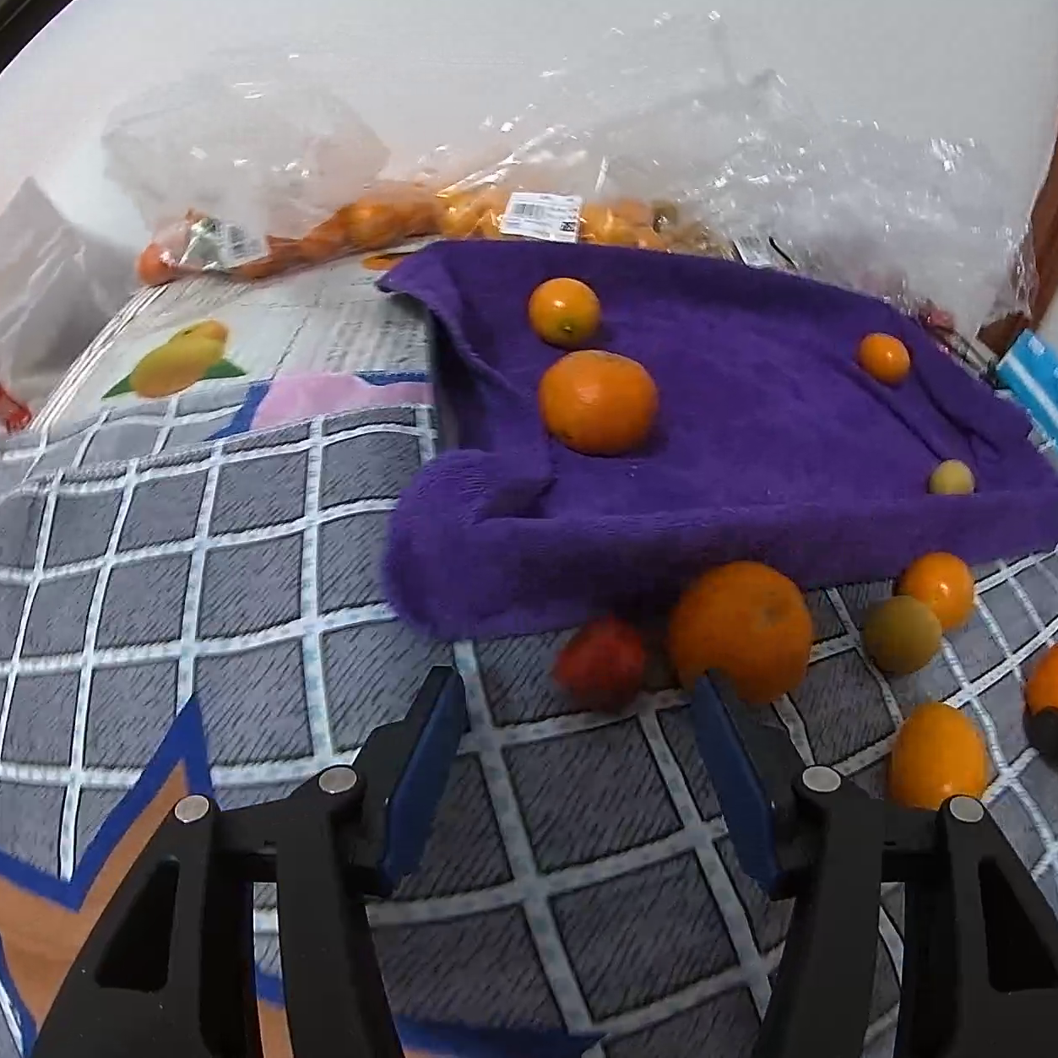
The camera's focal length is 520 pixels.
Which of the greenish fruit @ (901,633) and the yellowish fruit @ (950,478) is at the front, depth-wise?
the greenish fruit

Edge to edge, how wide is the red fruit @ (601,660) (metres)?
roughly 0.024 m

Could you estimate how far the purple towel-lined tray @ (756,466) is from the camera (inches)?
roughly 7.9 in

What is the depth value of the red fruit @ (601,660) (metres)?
roughly 0.124 m

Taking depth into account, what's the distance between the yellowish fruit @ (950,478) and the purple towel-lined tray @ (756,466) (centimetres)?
roughly 10.5 cm

